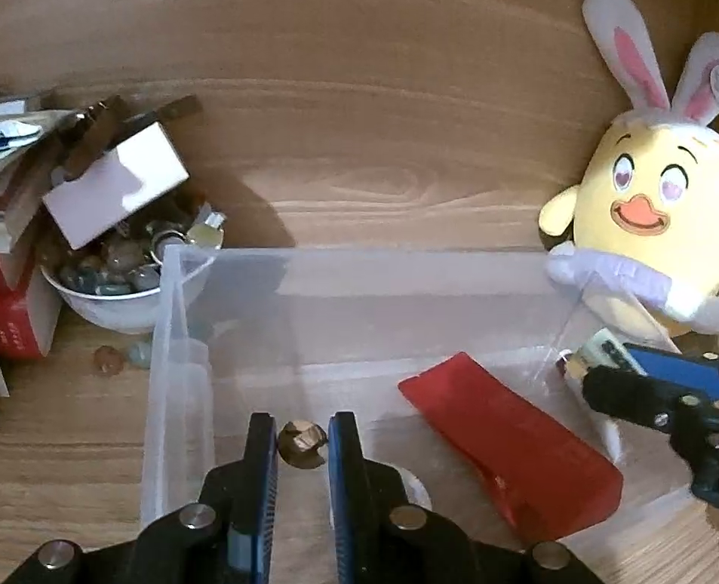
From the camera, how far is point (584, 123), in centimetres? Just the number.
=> 35.6
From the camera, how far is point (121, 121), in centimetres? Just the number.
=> 20.2
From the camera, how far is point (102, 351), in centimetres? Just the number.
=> 23.6
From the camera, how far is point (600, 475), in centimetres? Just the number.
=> 19.4
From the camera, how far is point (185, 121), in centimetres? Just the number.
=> 26.4
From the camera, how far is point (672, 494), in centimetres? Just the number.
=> 13.7
